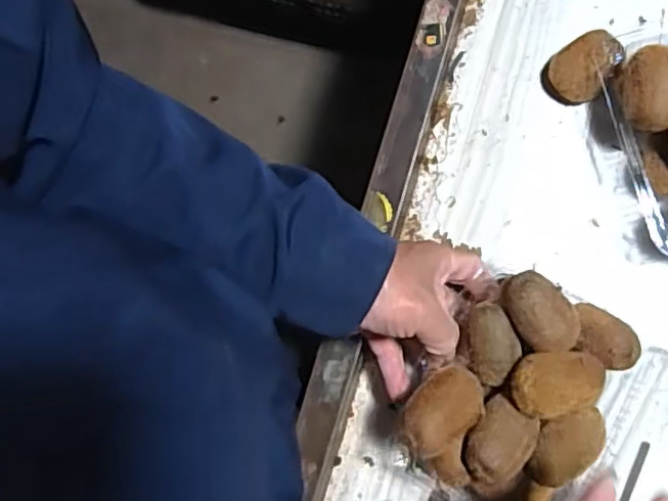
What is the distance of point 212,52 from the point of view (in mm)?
1531

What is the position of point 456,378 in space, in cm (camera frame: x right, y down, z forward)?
(8.1, 8.0, 42.9)

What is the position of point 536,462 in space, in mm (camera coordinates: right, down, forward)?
(134, 136, 433)

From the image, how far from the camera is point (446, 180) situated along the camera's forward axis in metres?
0.51

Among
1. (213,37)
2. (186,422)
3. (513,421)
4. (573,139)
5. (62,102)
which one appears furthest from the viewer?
(213,37)

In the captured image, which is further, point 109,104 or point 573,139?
point 573,139

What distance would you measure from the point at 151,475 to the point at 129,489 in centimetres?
1.0

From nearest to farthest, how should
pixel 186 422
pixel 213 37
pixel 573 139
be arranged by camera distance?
pixel 186 422 → pixel 573 139 → pixel 213 37

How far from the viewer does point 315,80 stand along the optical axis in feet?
4.67

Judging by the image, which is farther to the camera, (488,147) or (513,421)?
(488,147)

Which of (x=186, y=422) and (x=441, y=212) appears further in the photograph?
(x=441, y=212)

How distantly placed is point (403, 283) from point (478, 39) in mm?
235

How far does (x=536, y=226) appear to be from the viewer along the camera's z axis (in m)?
0.49

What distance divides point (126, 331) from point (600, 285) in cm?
33.8

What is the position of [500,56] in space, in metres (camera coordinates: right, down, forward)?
(0.137, -0.159, 0.505)

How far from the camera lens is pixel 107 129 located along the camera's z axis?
0.38 metres

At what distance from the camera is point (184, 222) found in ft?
1.28

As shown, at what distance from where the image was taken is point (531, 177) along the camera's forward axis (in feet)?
1.62

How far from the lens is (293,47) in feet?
4.72

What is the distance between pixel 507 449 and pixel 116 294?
25.8 cm

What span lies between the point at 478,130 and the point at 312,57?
3.200 ft

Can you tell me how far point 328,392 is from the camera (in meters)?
0.50

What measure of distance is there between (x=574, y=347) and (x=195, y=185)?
258 millimetres
